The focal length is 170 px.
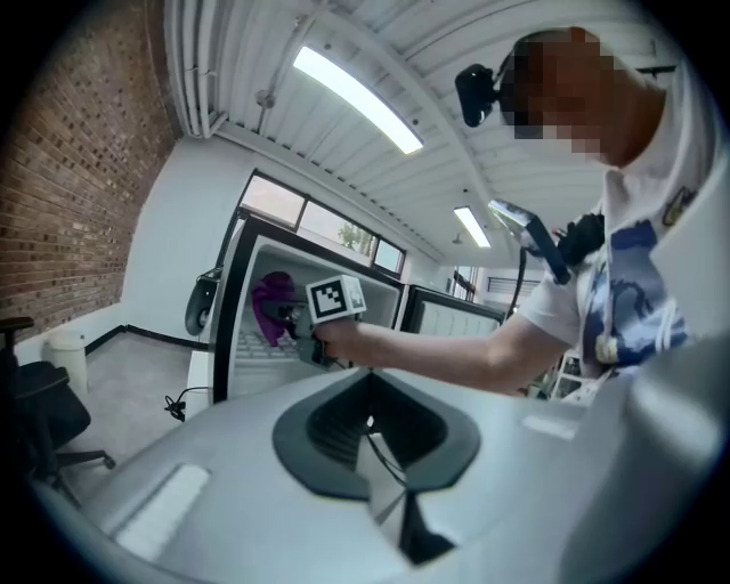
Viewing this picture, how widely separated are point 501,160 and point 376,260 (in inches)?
104.91

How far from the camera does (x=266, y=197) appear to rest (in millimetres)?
2103

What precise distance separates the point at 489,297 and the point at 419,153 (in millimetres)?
3487

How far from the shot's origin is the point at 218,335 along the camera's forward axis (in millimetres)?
170

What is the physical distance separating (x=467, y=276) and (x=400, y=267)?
171.0 cm

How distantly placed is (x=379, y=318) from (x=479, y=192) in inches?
78.95

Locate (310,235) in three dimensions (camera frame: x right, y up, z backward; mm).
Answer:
(-927, 819, -2623)

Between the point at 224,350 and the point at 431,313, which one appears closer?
the point at 224,350

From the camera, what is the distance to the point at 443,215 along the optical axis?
8.520 feet

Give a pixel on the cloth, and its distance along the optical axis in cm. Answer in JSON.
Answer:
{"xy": [258, 299], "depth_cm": 31.2}

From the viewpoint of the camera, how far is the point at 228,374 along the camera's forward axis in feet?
0.58

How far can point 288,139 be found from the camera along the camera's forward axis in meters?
1.64

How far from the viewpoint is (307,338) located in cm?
28.0

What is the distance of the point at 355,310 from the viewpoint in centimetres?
27.9

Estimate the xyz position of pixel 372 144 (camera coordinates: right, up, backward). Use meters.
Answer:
(0.042, 1.576, -1.586)

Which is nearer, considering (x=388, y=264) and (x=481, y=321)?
(x=481, y=321)

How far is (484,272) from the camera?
3.71m

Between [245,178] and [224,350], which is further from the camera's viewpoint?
[245,178]
